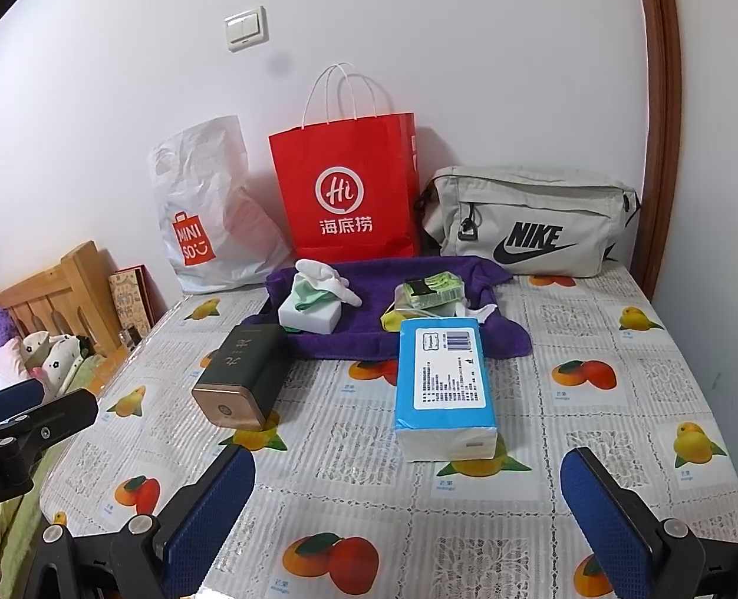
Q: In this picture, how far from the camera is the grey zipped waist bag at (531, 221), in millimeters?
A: 535mm, roughly.
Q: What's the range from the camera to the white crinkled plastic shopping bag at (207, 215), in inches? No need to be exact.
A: About 23in.
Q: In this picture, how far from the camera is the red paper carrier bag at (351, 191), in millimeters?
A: The camera is 594mm from the red paper carrier bag at (351, 191).
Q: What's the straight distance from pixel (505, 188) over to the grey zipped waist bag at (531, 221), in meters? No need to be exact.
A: They're about 0.07m apart.
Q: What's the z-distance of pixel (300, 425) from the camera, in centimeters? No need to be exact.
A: Around 38cm.
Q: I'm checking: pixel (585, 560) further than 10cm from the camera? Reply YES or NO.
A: YES
